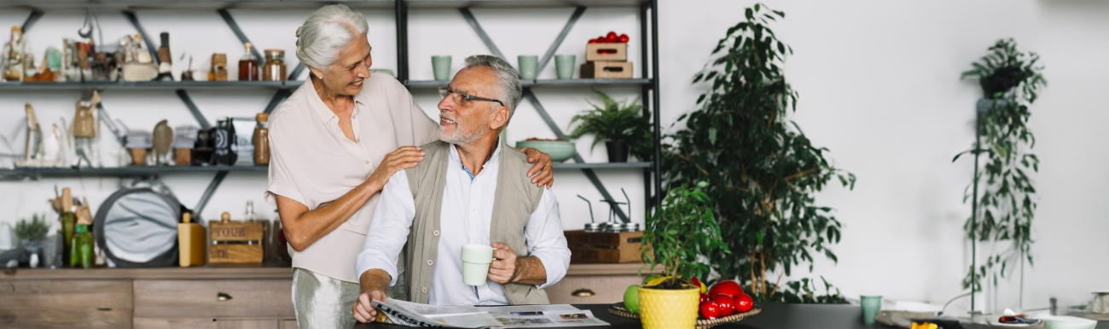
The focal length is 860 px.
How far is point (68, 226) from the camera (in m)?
3.510
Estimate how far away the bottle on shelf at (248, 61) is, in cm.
357.6
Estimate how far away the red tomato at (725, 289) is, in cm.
177.9
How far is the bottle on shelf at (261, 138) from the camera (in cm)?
352.9
